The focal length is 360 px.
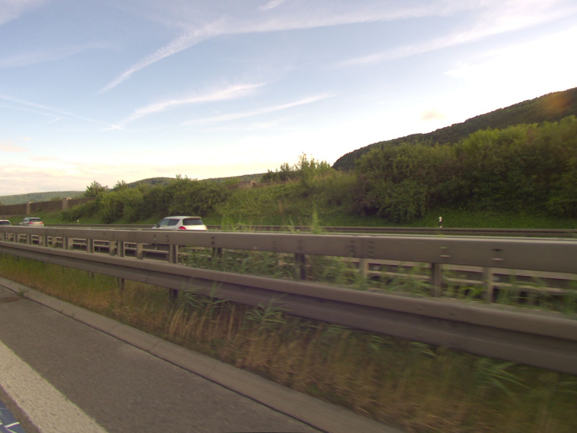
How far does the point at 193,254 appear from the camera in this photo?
22.9ft

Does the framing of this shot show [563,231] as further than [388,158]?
No

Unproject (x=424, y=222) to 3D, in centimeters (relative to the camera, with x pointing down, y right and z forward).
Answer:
(35, 868, 2370)

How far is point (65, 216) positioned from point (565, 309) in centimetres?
7632

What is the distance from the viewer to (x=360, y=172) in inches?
1182

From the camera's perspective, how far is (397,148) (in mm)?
27528

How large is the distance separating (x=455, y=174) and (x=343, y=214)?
824 centimetres

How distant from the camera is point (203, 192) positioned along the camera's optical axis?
38.9 m

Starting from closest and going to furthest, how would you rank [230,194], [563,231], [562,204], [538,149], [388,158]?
[563,231]
[562,204]
[538,149]
[388,158]
[230,194]

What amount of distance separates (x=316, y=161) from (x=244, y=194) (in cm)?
1070

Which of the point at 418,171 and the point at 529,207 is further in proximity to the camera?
the point at 418,171

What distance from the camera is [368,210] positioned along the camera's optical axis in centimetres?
2728

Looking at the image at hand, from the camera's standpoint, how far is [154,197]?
46.1 meters

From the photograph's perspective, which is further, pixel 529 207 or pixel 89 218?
pixel 89 218

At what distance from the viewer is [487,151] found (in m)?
22.5

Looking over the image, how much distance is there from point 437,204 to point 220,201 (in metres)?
23.1

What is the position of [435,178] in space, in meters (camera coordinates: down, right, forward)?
(-2.36, 9.33, 23.61)

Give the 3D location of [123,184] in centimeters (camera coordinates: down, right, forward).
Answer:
(-582, -3117, 6607)

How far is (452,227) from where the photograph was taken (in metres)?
22.3

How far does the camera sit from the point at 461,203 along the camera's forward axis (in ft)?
76.4

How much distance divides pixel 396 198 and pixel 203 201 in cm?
2215

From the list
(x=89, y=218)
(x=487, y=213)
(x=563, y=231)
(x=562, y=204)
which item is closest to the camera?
(x=563, y=231)

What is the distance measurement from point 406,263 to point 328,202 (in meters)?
27.3
